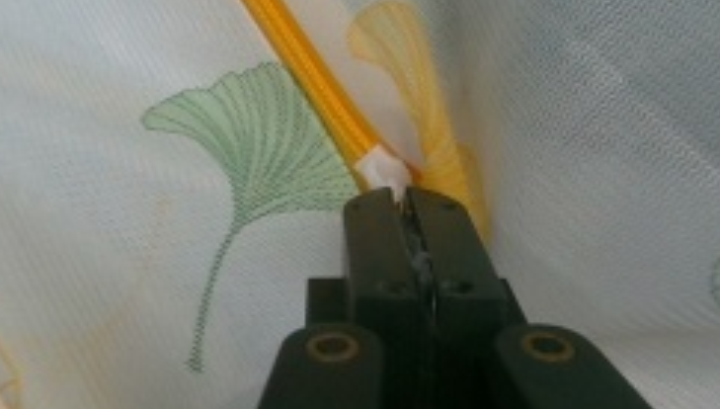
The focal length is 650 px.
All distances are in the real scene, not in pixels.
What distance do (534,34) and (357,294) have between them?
0.223ft

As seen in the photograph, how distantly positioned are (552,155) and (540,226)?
12mm

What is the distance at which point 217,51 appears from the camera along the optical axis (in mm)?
121

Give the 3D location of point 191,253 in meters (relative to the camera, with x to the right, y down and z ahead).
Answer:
(-0.034, 0.010, 0.129)

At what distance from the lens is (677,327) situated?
10.0 cm

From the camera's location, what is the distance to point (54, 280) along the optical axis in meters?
0.131

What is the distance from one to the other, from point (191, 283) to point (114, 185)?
26mm

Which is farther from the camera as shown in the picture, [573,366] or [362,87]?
[362,87]

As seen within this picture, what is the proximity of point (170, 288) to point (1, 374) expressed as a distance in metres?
0.049

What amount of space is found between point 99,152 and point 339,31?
2.13 inches

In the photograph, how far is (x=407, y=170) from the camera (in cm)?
11.4

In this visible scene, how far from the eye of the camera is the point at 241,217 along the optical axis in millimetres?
127

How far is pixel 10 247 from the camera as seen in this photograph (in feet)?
0.440

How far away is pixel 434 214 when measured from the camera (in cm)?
9.6

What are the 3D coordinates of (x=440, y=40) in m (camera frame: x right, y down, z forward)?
(0.014, -0.029, 0.116)

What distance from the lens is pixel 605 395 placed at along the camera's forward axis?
0.203 feet

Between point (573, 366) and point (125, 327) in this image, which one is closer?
point (573, 366)

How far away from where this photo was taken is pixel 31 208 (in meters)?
0.133

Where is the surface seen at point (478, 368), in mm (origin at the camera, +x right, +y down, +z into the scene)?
(14, 19, 77)

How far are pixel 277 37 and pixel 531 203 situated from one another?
2.17 inches

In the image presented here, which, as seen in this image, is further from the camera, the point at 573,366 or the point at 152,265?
the point at 152,265
